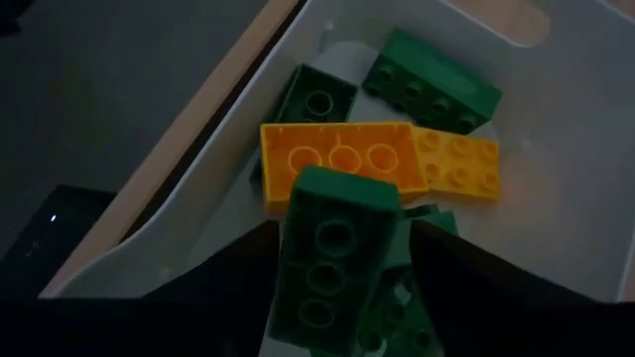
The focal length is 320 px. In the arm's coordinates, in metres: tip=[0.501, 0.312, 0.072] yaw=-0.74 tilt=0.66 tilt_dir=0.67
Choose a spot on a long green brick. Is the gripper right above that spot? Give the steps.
Long green brick: at (332, 260)
Spot straight below the gripper: (349, 237)
Gap right in the image: about -0.007 m
Gap up in the image: about -0.008 m
Image right, in the arm's axes = (cos(yaw), sin(yaw)) = (cos(-0.74), sin(-0.74)) = (0.738, -0.674)
Image up, in the arm's axes = (-sin(yaw), cos(yaw)) = (0.674, 0.738)
Move = gap right * image right + gap up * image up = -0.007 * (0.738, -0.674) + (-0.008) * (0.674, 0.738) = (-0.011, -0.001) m
Target = tip + move = (0.501, 0.312) + (-0.011, -0.001) = (0.490, 0.311) m
Length of the move = sqrt((-0.011)^2 + (-0.001)^2) = 0.011 m
Lined up (within 0.02 m)? 0.011 < 0.02, so yes
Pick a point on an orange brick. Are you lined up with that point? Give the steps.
Orange brick: at (336, 160)
Spot straight below the gripper: (349, 237)
Gap right in the image: about -0.001 m
Gap up in the image: about 0.031 m
Image right, in the arm's axes = (cos(yaw), sin(yaw)) = (cos(-0.74), sin(-0.74)) = (0.738, -0.674)
Image up, in the arm's axes = (-sin(yaw), cos(yaw)) = (0.674, 0.738)
Move = gap right * image right + gap up * image up = -0.001 * (0.738, -0.674) + 0.031 * (0.674, 0.738) = (0.020, 0.024) m
Target = tip + move = (0.501, 0.312) + (0.020, 0.024) = (0.521, 0.336) m
Length of the move = sqrt(0.020^2 + 0.024^2) = 0.031 m
Lined up (within 0.02 m)? 0.031 >= 0.02, so no
